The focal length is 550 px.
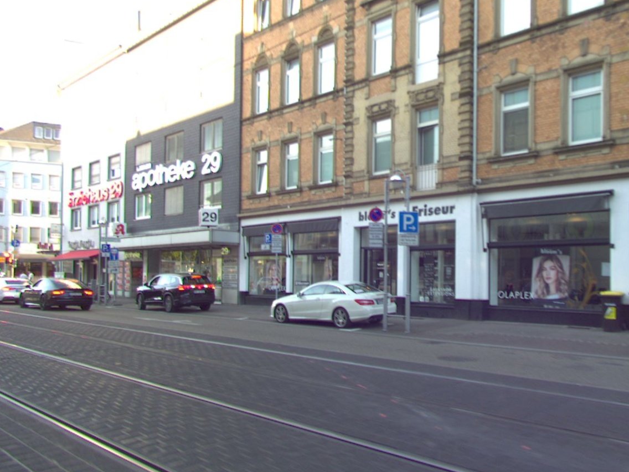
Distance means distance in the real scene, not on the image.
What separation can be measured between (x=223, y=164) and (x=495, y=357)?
69.5ft

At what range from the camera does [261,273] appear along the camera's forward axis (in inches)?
1129

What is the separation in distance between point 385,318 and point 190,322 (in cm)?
816

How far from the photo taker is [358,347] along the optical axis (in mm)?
12548

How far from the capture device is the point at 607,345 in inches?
480

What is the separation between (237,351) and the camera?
1090 cm

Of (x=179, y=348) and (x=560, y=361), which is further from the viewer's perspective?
(x=179, y=348)

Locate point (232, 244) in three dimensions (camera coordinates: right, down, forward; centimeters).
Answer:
(-394, 42, 2781)

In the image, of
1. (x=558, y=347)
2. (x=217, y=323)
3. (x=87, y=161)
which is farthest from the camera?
(x=87, y=161)

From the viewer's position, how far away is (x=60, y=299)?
24.8m

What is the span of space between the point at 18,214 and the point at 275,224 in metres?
58.6

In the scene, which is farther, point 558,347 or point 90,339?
point 90,339

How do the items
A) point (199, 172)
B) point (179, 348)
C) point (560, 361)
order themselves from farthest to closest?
1. point (199, 172)
2. point (179, 348)
3. point (560, 361)

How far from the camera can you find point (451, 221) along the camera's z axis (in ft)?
60.3

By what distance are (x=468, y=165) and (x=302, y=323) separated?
24.5ft

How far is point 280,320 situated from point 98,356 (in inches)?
349

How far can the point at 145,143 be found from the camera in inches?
1416

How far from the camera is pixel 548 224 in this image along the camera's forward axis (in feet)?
54.7

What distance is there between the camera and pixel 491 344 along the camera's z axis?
13.0 meters

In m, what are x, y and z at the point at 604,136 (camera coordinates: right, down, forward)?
(8.27, -2.79, 15.03)

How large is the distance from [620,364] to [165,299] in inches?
740

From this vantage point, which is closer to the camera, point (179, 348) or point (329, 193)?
point (179, 348)

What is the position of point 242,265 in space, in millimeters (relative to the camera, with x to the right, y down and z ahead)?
(-3448, 1412, 27796)
